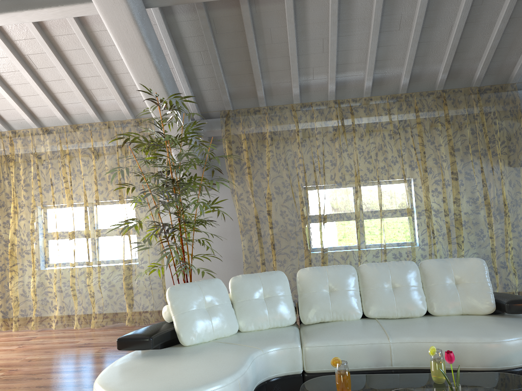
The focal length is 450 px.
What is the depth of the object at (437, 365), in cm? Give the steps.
Endpoints: (433, 346), (437, 383)
True span: about 19.3 cm
Span in the image = sqrt((437 - 433)^2 + (383 - 346)^2) = 37 px
Distance from the camera = focal length * true span / span in the image = 450 * 19.3 / 37 = 234.7 cm
